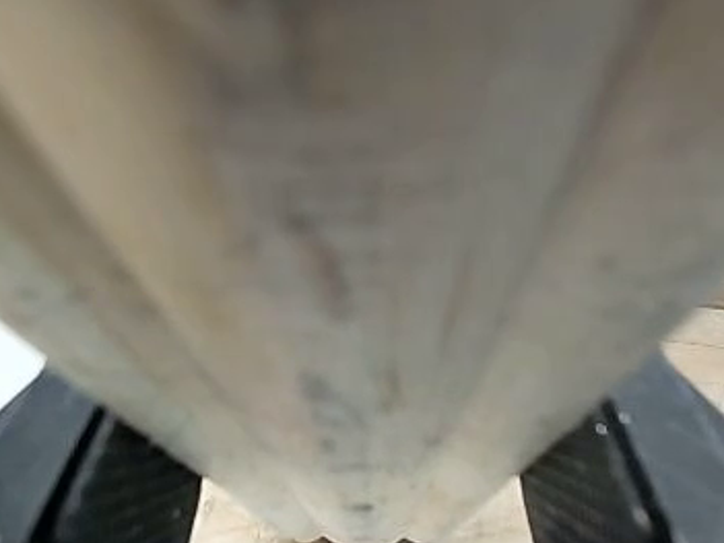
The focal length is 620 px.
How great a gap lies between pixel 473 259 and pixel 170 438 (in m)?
0.04

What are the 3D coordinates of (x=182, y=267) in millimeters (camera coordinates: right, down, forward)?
(-13, 0, 47)

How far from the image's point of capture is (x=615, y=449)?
62 millimetres

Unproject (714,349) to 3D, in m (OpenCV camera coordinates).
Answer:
(0.091, 0.020, 0.160)

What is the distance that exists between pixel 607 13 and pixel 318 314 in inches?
1.20

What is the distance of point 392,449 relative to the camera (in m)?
0.07

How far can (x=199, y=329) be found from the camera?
0.05m

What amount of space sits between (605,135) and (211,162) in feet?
0.08

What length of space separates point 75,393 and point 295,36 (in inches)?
1.96

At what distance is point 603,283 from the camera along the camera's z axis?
0.158 feet

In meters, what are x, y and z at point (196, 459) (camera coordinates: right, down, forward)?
(-0.019, 0.022, 0.075)

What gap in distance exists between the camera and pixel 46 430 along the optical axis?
0.211 feet

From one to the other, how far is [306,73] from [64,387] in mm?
49

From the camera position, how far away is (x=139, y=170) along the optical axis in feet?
0.13

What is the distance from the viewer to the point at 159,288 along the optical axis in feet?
0.16

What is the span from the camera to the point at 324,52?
0.03 m

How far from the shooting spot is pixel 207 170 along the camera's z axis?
40 mm
